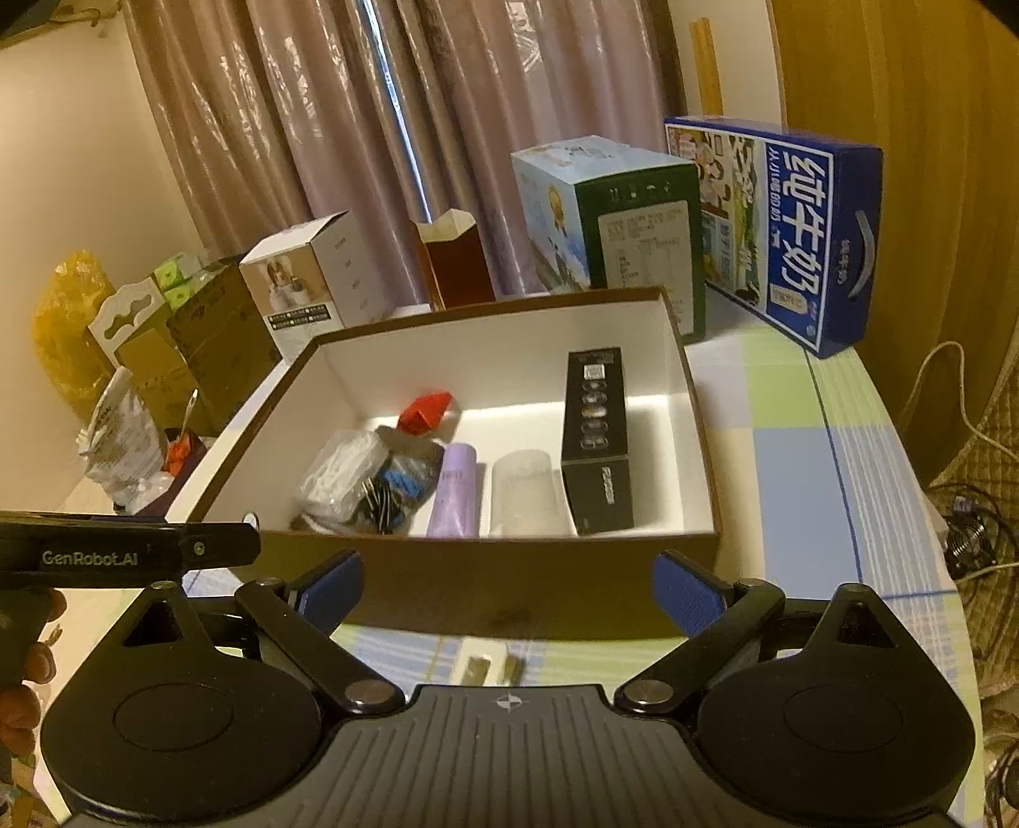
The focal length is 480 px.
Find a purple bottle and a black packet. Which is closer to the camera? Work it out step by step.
Purple bottle: pixel (454, 513), depth ≈ 37.1 cm
Black packet: pixel (596, 446), depth ≈ 30.2 cm
Compare the depths: 30.2 < 37.1
Closer to the camera: black packet
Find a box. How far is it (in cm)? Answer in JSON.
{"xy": [790, 205], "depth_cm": 36.7}
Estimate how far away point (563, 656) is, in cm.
28.4
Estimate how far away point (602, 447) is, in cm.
30.0
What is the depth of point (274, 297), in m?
0.581
